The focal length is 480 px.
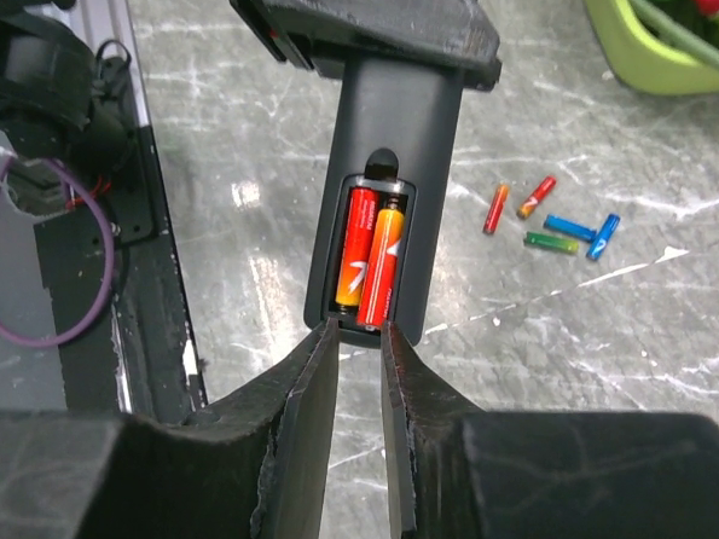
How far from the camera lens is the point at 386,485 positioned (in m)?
0.378

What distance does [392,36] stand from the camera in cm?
16.6

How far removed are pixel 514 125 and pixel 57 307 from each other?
1.480 feet

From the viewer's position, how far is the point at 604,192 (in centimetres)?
41.3

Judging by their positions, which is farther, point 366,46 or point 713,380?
point 713,380

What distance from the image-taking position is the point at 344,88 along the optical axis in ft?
0.601

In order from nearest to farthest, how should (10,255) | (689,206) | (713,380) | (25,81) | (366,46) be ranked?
(366,46) < (25,81) < (713,380) < (689,206) < (10,255)

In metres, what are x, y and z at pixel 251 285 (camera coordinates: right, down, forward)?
(-0.096, 0.015, 0.427)

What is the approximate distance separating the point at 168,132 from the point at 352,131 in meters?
0.358

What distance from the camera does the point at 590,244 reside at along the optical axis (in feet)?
1.326

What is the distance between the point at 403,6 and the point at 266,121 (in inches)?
12.51

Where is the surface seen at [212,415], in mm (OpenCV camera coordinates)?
(-24, 24, 78)

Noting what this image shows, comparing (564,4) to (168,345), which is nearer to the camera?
(168,345)

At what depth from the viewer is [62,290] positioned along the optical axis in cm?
43.9

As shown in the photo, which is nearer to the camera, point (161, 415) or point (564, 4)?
point (161, 415)

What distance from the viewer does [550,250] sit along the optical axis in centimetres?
40.7

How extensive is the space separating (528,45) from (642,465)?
19.80 inches

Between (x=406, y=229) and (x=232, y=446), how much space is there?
0.123 metres

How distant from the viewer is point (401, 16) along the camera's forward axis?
168 millimetres

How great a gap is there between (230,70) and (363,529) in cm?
44.1

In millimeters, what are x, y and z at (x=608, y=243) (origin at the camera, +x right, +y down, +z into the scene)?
(216, -23, 403)

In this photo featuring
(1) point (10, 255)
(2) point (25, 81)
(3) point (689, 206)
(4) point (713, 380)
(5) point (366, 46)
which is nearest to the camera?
(5) point (366, 46)

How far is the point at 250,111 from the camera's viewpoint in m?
0.467
